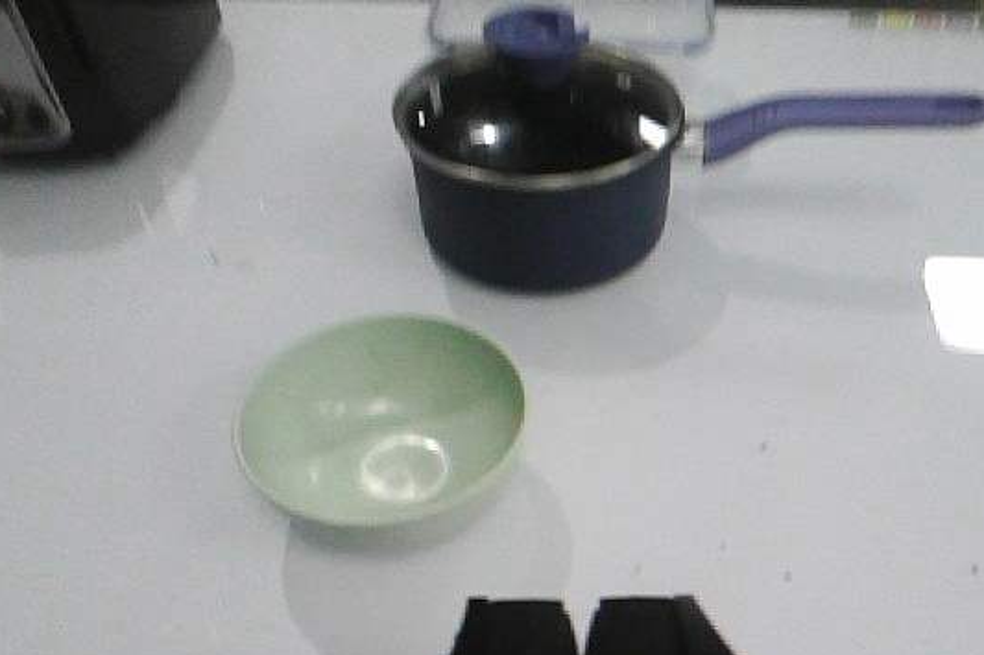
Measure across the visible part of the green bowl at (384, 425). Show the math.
Physical size ~ 13.4 cm
Edges: (235, 424), (523, 424)
Size in pixels = 523 - 235 = 288 px
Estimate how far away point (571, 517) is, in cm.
45.3
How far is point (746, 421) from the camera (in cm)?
49.5
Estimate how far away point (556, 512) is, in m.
0.455
